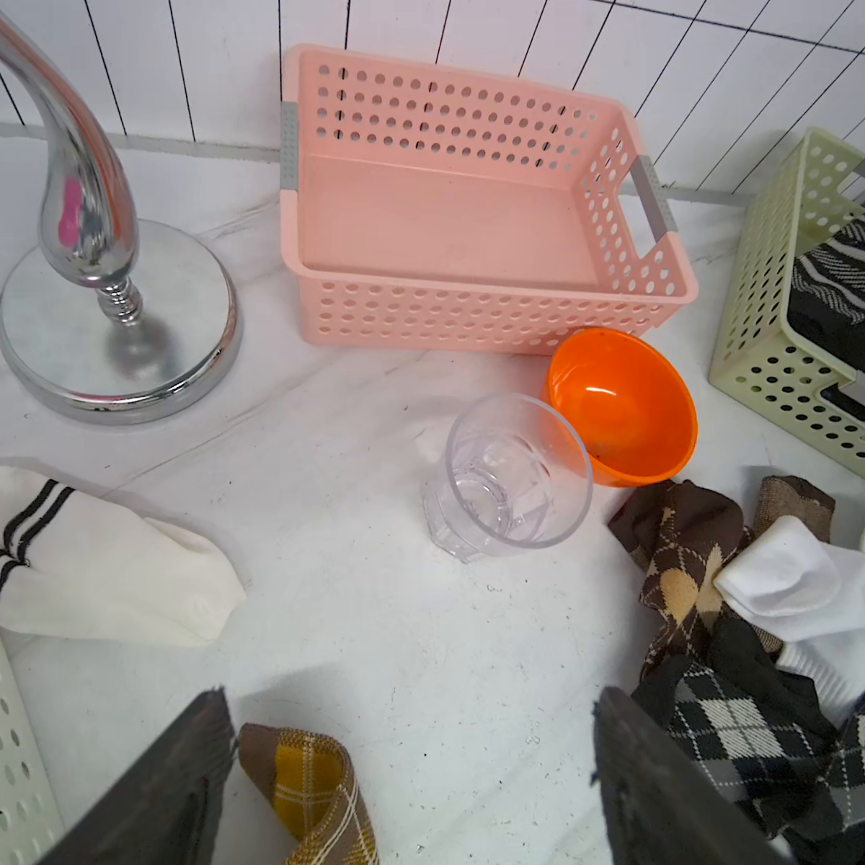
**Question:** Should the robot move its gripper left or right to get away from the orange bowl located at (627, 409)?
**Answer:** Left

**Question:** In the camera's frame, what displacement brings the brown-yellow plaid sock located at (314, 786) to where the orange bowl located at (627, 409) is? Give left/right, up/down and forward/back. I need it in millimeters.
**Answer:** Right: 215 millimeters, up: 175 millimeters, forward: 138 millimeters

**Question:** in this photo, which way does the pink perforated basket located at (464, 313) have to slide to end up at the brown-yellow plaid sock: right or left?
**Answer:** Left

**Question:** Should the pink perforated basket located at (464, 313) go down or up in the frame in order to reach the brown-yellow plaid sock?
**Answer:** Down

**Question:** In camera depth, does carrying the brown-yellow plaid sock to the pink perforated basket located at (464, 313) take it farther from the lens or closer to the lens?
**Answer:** Farther

